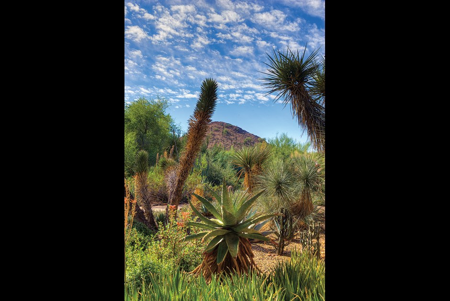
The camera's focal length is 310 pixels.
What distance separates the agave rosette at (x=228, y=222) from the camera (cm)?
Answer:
382.3 cm.
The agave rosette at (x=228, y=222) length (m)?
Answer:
1.152 m.
